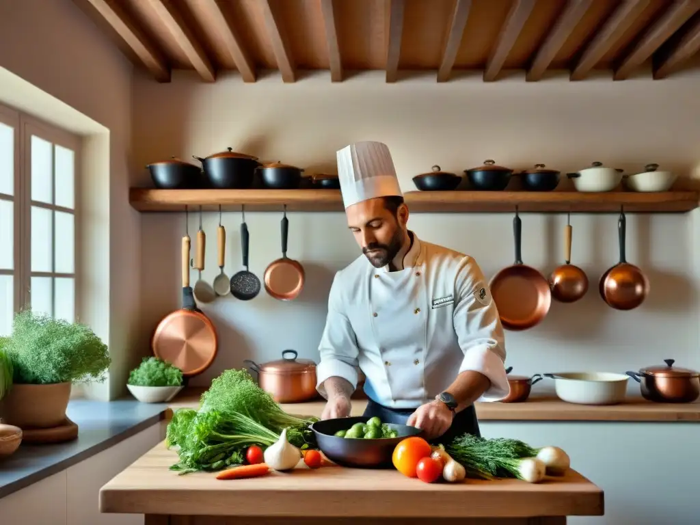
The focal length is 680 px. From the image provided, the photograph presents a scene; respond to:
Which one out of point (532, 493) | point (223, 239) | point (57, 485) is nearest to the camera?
point (532, 493)

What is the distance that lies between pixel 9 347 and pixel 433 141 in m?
2.25

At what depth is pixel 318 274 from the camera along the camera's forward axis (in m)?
3.59

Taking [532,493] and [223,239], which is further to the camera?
[223,239]

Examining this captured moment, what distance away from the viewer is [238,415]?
1741 millimetres

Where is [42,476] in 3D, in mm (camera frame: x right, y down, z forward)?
(-877, 610, 1947)

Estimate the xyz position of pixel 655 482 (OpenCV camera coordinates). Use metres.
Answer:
(1.35, 0.97, 3.01)

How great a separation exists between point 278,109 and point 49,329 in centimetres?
179

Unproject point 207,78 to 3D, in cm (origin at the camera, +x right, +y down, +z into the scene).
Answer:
(-74, -95, 353)

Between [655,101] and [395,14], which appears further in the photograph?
[655,101]

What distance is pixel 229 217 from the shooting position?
3.61 metres

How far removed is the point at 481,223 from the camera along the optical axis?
3.57m

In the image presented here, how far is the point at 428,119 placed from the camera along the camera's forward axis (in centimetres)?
359

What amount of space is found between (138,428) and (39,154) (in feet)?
4.08

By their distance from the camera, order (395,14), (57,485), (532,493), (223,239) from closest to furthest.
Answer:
(532,493)
(57,485)
(395,14)
(223,239)

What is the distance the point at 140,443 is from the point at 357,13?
201 centimetres

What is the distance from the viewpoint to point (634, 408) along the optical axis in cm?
305

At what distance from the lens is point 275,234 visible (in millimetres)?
3602

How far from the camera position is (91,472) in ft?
7.68

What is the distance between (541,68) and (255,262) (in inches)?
68.8

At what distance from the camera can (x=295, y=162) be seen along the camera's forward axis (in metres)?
3.59

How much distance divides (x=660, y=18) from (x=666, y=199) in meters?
0.87

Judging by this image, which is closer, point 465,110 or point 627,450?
point 627,450
